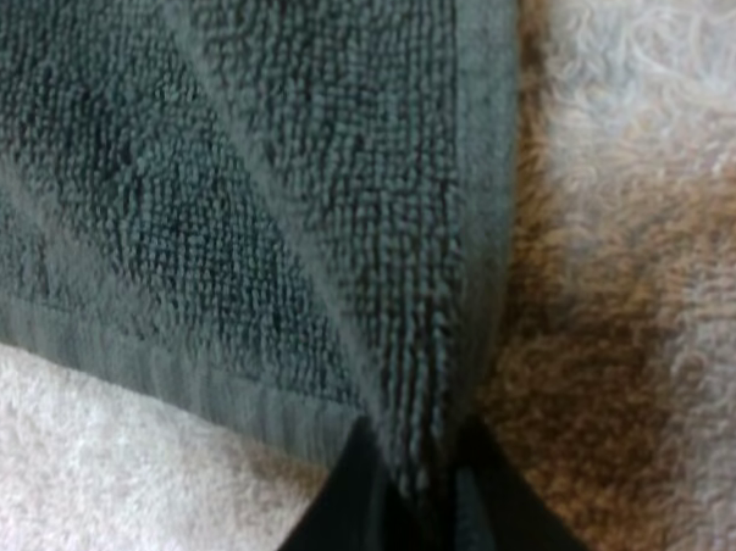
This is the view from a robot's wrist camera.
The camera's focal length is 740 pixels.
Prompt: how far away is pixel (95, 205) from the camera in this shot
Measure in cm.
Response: roughly 14.4 cm

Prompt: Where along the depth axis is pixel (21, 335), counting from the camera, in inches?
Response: roughly 6.2 in

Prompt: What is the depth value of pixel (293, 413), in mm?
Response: roughly 138 mm

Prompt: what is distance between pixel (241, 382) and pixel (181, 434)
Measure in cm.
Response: roughly 2.9 cm

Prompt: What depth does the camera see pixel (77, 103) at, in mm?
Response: roughly 143 mm

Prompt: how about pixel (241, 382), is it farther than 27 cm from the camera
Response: no

